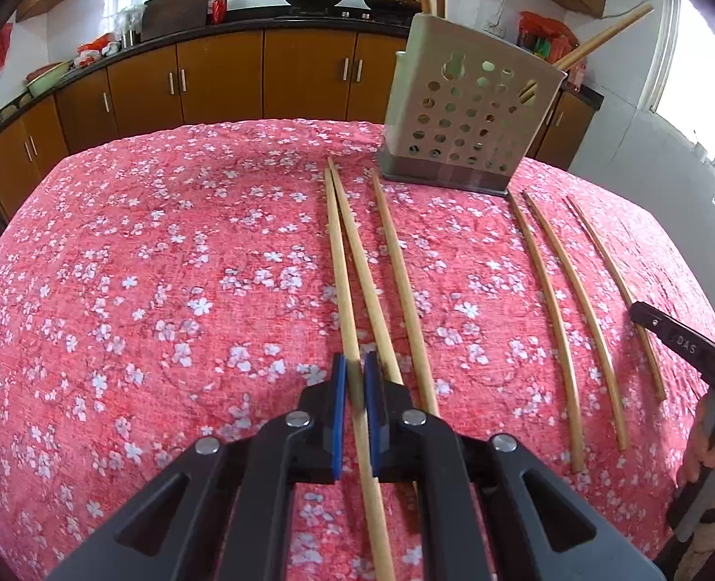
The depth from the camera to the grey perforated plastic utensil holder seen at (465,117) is one hundred eighty-seven millimetres.
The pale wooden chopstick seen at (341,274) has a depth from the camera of one hundred fifty-eight millimetres.
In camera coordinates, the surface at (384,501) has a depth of ninety-four millimetres.
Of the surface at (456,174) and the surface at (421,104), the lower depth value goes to the surface at (421,104).
